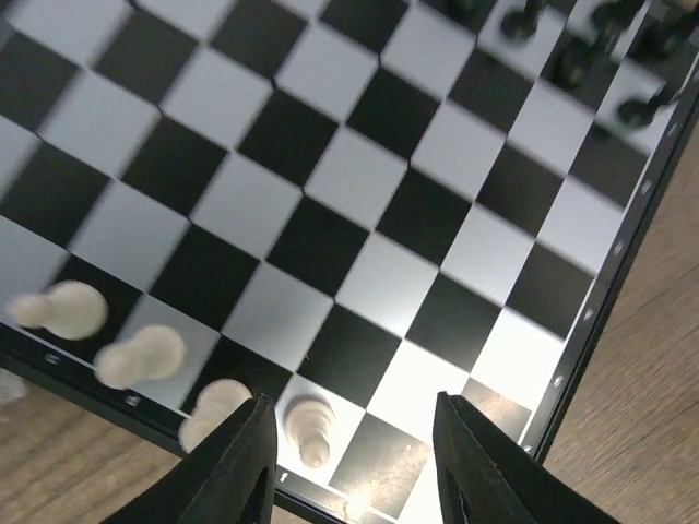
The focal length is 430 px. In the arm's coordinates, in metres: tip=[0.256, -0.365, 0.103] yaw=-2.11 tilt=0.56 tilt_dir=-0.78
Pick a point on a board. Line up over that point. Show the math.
Board: pixel (360, 195)
Spot straight below the gripper: (329, 376)
Offset right in the image ≈ 0.013 m
Offset up in the image ≈ 0.071 m
Image right, in the arm's axes = (cos(yaw), sin(yaw)) = (cos(-2.11), sin(-2.11)) = (-0.513, -0.858)
Image up, in the arm's axes = (-sin(yaw), cos(yaw)) = (0.858, -0.513)
Move = offset right × image right + offset up × image up = 0.013 × (-0.513, -0.858) + 0.071 × (0.858, -0.513) = (0.054, -0.048) m
Target = tip + move = (0.256, -0.365) + (0.054, -0.048) = (0.310, -0.413) m
Length of the move = √(0.054² + (-0.048)²) = 0.072 m
Already lined up (within 0.02 m)? 0.072 ≥ 0.02, so no
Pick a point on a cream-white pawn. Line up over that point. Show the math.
Cream-white pawn: pixel (71, 310)
Spot straight below the gripper: (329, 376)
Offset right in the image ≈ -0.088 m
Offset up in the image ≈ 0.026 m
Image right, in the arm's axes = (cos(yaw), sin(yaw)) = (cos(-2.11), sin(-2.11)) = (-0.513, -0.858)
Image up, in the arm's axes = (-sin(yaw), cos(yaw)) = (0.858, -0.513)
Move = offset right × image right + offset up × image up = -0.088 × (-0.513, -0.858) + 0.026 × (0.858, -0.513) = (0.067, 0.062) m
Target = tip + move = (0.256, -0.365) + (0.067, 0.062) = (0.323, -0.303) m
Length of the move = √(0.067² + 0.062²) = 0.091 m
Already lined up (within 0.02 m)? 0.091 ≥ 0.02, so no
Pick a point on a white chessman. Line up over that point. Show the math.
White chessman: pixel (224, 395)
Spot straight below the gripper: (329, 376)
Offset right in the image ≈ -0.037 m
Offset up in the image ≈ -0.004 m
Image right, in the arm's axes = (cos(yaw), sin(yaw)) = (cos(-2.11), sin(-2.11)) = (-0.513, -0.858)
Image up, in the arm's axes = (-sin(yaw), cos(yaw)) = (0.858, -0.513)
Move = offset right × image right + offset up × image up = -0.037 × (-0.513, -0.858) + (-0.004) × (0.858, -0.513) = (0.016, 0.034) m
Target = tip + move = (0.256, -0.365) + (0.016, 0.034) = (0.272, -0.331) m
Length of the move = √(0.016² + 0.034²) = 0.038 m
Already lined up (within 0.02 m)? 0.038 ≥ 0.02, so no
